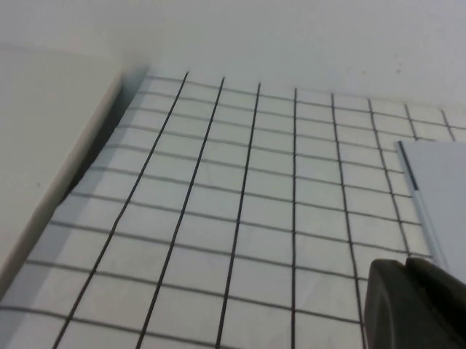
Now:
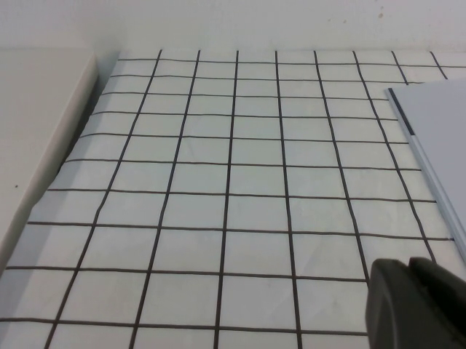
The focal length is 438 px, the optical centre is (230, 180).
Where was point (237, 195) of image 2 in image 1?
[247, 223]
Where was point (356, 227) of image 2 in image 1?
[355, 271]
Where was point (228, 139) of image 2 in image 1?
[243, 168]
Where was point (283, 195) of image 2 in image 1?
[290, 230]
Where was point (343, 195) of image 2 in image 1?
[346, 239]
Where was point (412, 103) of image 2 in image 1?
[418, 159]
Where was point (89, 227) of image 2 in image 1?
[107, 234]
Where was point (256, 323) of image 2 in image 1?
out of view
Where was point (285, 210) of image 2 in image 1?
[290, 245]
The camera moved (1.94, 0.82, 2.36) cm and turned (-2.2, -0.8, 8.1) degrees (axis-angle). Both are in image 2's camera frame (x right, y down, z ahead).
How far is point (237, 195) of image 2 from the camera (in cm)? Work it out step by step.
Match in image 1: (247, 223)
Lens distortion: small
With the camera's turn undone = (247, 223) rotated by (2.2, 0.8, -8.1) degrees = (258, 203)
Shift in x = 258 − 237 = 21 px
Pixels from centre = 258 − 230 = 28 px
Depth = (focal length × move right − pixels from centre × move ahead) / shift = (438 × 1.94 − 28 × 2.36) / 21 = (849.72 − 66.08) / 21 = 783.64 / 21 = 37.3 cm
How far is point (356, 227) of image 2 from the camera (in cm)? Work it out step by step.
Match in image 1: (355, 271)
Lens distortion: small
With the camera's turn undone = (355, 271) rotated by (2.2, 0.8, -8.1) degrees = (371, 235)
Shift in x = 371 − 356 = 15 px
Pixels from centre = 371 − 230 = 141 px
Depth = (focal length × move right − pixels from centre × move ahead) / shift = (438 × 1.94 − 141 × 2.36) / 15 = (849.72 − 332.76) / 15 = 516.96 / 15 = 34.5 cm
